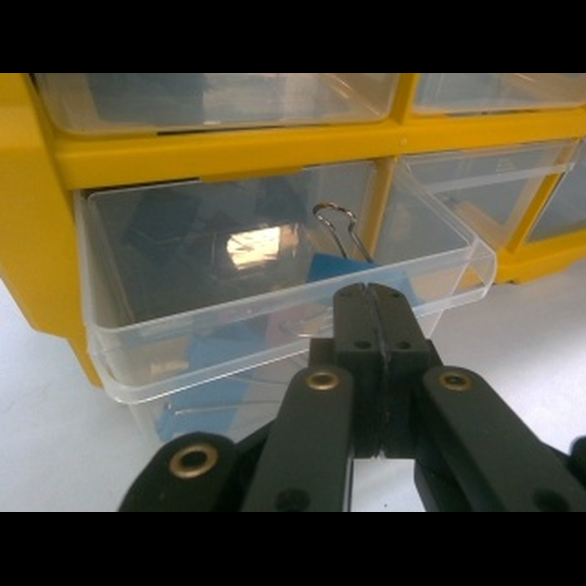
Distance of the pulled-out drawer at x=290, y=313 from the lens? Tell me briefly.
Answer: 9.7 cm, roughly.
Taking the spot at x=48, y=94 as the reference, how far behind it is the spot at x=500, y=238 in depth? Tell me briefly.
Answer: 14.0 cm.
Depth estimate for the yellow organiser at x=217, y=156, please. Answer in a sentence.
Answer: The depth is 13.3 cm.
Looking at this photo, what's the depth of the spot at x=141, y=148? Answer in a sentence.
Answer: The depth is 12.4 cm.
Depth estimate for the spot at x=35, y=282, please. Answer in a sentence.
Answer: Its depth is about 13.3 cm.
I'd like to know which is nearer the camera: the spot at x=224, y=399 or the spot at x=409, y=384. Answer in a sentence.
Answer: The spot at x=409, y=384 sits closer.
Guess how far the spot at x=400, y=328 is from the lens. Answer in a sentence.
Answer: It's 8.2 cm away.
